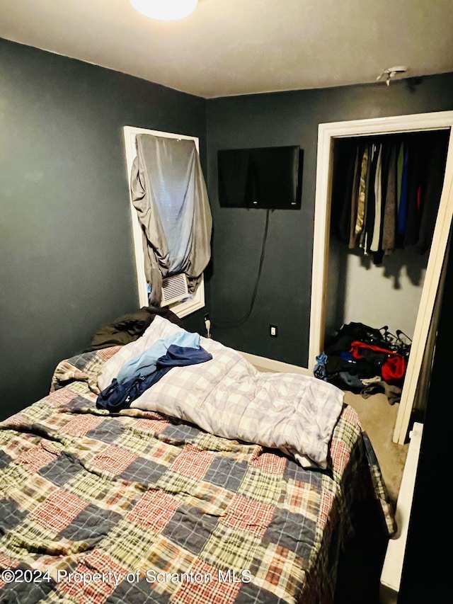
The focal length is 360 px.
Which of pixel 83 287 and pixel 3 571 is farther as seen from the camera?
pixel 83 287

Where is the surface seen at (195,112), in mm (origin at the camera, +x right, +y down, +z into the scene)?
(-259, -1596, 3006)

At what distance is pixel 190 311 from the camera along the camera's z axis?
11.0 ft

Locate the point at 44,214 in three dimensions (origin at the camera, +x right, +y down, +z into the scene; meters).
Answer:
(-1.04, -0.50, 2.04)

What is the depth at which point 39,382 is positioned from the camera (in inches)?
85.0

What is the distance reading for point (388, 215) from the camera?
2.88 meters

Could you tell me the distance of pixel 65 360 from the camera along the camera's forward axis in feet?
7.17

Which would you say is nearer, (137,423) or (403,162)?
(137,423)

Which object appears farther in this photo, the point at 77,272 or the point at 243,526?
the point at 77,272

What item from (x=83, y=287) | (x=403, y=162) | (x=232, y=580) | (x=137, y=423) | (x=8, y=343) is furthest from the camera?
(x=403, y=162)

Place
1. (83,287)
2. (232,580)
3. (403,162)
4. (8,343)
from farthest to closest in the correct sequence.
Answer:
1. (403,162)
2. (83,287)
3. (8,343)
4. (232,580)

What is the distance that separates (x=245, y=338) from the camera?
353 centimetres

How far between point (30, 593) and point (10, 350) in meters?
1.31

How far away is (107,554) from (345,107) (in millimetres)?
2929

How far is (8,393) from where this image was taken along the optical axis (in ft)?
6.62

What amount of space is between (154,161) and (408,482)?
2532 millimetres

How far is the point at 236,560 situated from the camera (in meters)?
1.05

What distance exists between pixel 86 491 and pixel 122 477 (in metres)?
0.13

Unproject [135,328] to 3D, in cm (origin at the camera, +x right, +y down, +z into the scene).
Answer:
(-63, 19, 247)

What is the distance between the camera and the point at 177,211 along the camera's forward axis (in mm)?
2887

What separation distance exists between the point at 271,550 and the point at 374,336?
2.67 meters

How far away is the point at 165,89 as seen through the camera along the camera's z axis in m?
2.66

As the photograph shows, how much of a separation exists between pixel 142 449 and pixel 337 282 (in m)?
2.70
